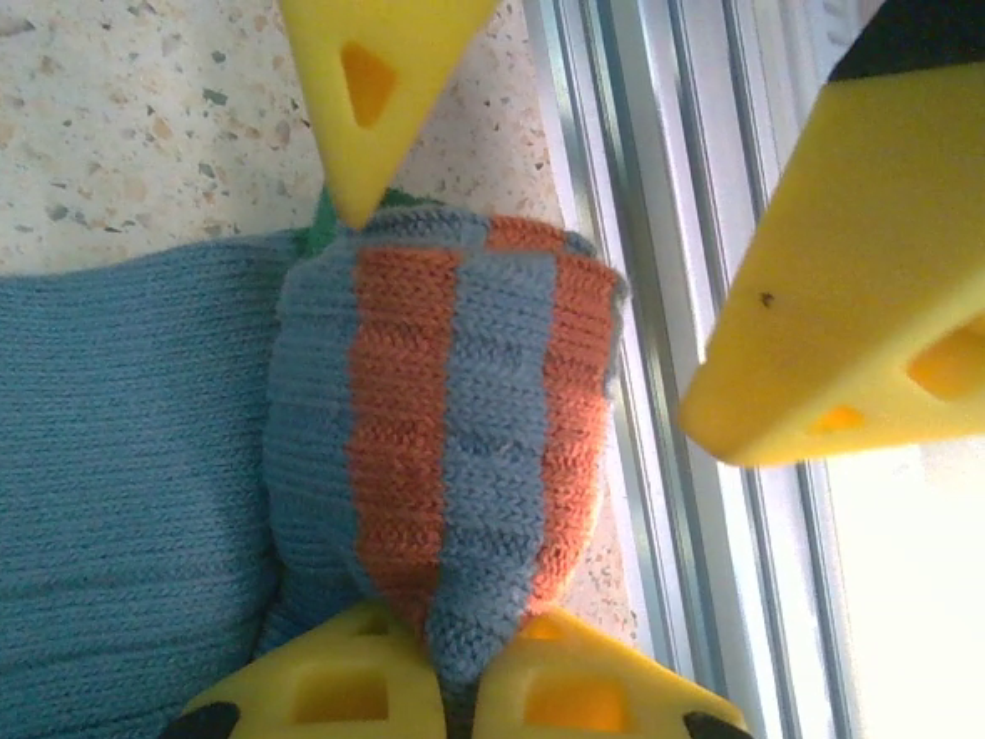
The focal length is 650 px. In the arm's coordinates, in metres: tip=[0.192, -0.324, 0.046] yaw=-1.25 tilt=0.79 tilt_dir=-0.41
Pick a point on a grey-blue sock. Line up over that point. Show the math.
Grey-blue sock: at (82, 502)
Going straight down, the gripper lands at: (353, 595)
Error right in the picture ≈ -0.047 m
Error up in the picture ≈ 0.021 m
Picture right, in the arm's axes = (cos(yaw), sin(yaw)) = (cos(-1.25), sin(-1.25)) = (0.315, -0.949)
Picture up, in the arm's axes = (-sin(yaw), cos(yaw)) = (0.949, 0.315)
Move = error right · picture right + error up · picture up = -0.047 · (0.315, -0.949) + 0.021 · (0.949, 0.315) = (0.005, 0.051) m
Goal = tip + move = (0.192, -0.324) + (0.005, 0.051) = (0.197, -0.273) m
Distance to move = √(0.005² + 0.051²) = 0.051 m
Lined up to begin with (within 0.02 m)? 0.051 ≥ 0.02, so no
